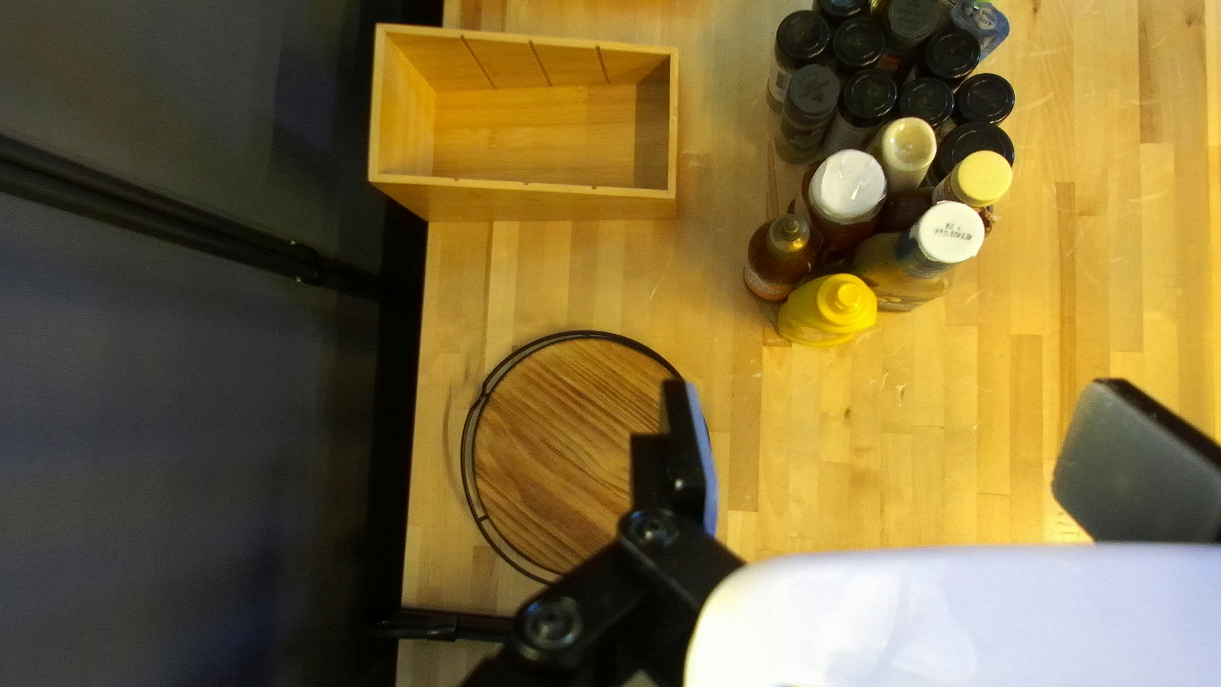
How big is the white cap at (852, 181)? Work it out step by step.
Real size: about 5.8 cm
Edges: (827, 218), (871, 155)
Apparent size = sqrt((871 - 827)^2 + (218 - 155)^2) = 77 px
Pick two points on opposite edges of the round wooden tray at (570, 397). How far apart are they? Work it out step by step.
Real size: about 24.1 cm
Edges: (508, 561), (600, 332)
Apparent size = sqrt((600 - 508)^2 + (561 - 332)^2) = 247 px
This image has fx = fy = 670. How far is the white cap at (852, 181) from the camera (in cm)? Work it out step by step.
Distance from the camera = focal length * real size / apparent size = 670 * 5.8 / 77 = 50.5 cm
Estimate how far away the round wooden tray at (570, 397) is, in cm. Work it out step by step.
Distance from the camera = focal length * real size / apparent size = 670 * 24.1 / 247 = 65.4 cm
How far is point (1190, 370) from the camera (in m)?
0.599
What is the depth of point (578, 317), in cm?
68.6
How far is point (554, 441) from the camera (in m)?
0.653
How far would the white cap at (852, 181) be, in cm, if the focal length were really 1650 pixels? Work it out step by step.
Distance from the camera = focal length * real size / apparent size = 1650 * 5.8 / 77 = 124.3 cm
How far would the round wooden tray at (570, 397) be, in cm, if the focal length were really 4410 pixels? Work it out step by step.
Distance from the camera = focal length * real size / apparent size = 4410 * 24.1 / 247 = 430.3 cm
